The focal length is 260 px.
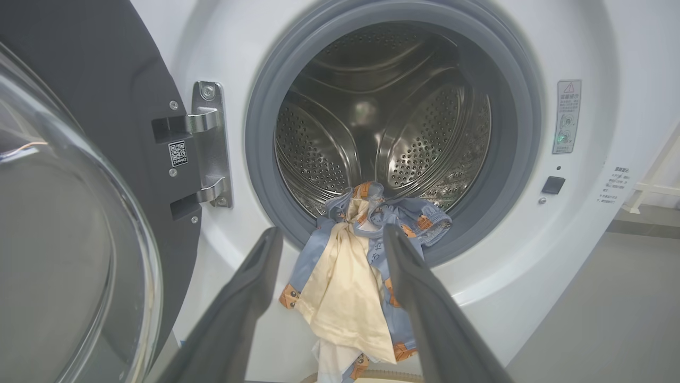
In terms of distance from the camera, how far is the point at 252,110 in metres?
0.259

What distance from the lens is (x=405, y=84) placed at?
557 millimetres

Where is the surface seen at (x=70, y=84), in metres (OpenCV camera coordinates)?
(-0.143, -0.063, 0.127)

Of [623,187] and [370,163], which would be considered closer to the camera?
[623,187]

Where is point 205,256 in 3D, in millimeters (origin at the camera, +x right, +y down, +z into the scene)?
(-181, 70, 341)

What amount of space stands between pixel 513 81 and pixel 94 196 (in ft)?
1.138

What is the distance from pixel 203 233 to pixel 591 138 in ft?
1.473

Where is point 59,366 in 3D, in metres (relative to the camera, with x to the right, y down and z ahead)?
(-0.198, 0.114, 0.166)

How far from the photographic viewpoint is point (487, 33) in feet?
0.725

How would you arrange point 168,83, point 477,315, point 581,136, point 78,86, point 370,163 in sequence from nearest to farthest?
point 78,86
point 168,83
point 581,136
point 477,315
point 370,163

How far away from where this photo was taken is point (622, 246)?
3.825 feet

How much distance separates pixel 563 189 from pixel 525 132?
0.084 metres

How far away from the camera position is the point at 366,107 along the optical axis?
0.586m

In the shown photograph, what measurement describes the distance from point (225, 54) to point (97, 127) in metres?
0.134

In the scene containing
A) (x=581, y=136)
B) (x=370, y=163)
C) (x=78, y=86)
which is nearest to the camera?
(x=78, y=86)

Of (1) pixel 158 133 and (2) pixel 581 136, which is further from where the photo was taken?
(2) pixel 581 136

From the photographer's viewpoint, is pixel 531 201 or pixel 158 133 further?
pixel 531 201

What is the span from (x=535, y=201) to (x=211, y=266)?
1.386 feet

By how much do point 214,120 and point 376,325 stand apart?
29.0 cm

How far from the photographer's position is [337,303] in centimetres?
33.1

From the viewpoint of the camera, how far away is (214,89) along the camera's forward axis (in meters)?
0.242

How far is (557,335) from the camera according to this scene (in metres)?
0.693

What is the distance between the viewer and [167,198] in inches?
8.26
